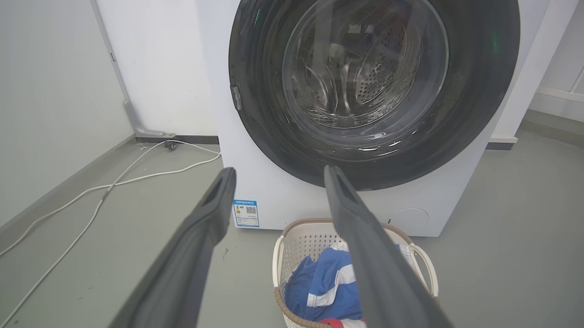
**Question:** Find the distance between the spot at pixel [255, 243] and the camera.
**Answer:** Around 67.4 cm.

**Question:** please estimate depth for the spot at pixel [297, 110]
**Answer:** Around 49.3 cm.

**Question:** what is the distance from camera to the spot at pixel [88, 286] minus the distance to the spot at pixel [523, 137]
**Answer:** Around -66.1 cm.

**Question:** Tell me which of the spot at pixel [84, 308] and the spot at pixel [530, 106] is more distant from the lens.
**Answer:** The spot at pixel [530, 106].

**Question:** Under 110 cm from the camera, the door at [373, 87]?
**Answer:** Yes.

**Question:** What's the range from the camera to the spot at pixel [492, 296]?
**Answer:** Around 51.9 cm.

